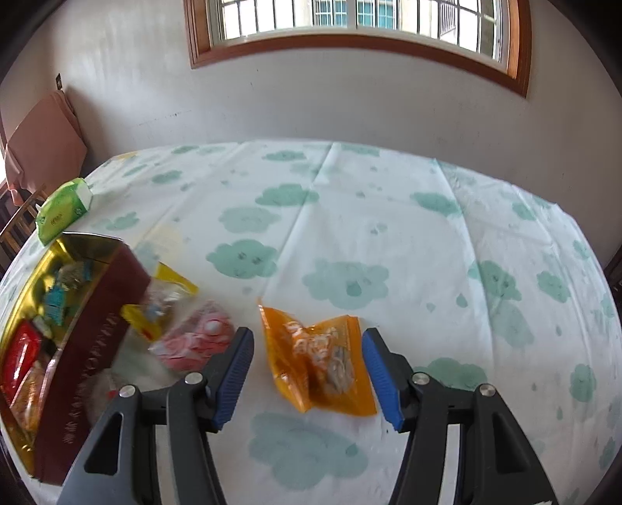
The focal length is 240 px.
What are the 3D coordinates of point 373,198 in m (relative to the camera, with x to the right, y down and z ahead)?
(0.075, -0.079, 0.255)

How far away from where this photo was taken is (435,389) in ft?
0.21

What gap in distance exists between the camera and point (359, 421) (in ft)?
0.38

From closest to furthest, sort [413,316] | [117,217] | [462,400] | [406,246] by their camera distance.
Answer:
[462,400]
[413,316]
[406,246]
[117,217]

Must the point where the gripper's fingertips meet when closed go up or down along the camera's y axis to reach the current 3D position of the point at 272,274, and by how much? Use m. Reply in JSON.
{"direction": "up", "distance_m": 0.031}

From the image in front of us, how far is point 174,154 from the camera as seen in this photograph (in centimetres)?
40.6

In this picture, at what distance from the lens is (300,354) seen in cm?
11.4

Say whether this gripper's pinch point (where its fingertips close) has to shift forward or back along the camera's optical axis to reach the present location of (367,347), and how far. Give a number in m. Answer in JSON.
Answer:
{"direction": "back", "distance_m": 0.026}

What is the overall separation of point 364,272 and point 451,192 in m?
0.20

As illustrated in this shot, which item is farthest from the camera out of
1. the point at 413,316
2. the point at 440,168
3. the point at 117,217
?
the point at 440,168

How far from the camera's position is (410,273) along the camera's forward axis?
0.18 m

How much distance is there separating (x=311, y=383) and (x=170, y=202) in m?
0.29

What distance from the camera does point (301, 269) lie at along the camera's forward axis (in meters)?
0.19

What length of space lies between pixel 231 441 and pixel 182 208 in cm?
26.0

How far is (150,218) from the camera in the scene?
0.837ft

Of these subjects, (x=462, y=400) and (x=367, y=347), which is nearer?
(x=462, y=400)

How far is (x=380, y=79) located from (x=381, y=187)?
0.80 meters

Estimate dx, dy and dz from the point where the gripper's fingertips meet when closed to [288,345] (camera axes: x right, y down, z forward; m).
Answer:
(-0.010, 0.003, -0.012)

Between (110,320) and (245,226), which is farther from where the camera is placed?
(245,226)

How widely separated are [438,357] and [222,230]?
222 millimetres

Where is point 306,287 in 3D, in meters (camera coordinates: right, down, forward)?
(0.000, 0.014, 0.181)

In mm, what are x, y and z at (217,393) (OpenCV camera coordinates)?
(-29, 41, 68)

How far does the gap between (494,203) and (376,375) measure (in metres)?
0.33

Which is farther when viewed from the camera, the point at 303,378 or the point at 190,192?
the point at 190,192

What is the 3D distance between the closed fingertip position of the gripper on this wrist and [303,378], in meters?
0.03

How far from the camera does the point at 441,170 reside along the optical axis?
12.31 inches

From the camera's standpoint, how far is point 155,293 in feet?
0.51
